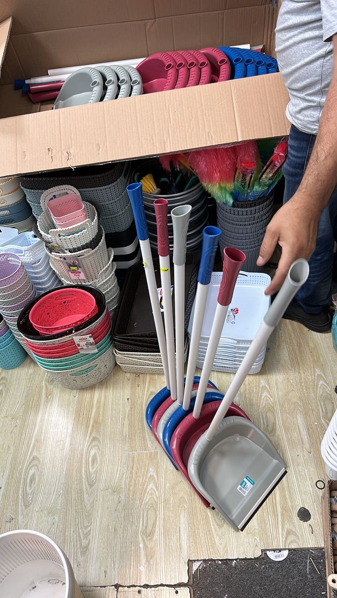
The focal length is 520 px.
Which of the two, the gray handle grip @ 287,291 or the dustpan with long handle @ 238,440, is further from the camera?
dustpan with long handle
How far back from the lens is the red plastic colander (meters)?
1.80
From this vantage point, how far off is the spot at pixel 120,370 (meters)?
1.87
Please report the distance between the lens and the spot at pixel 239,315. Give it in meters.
1.82
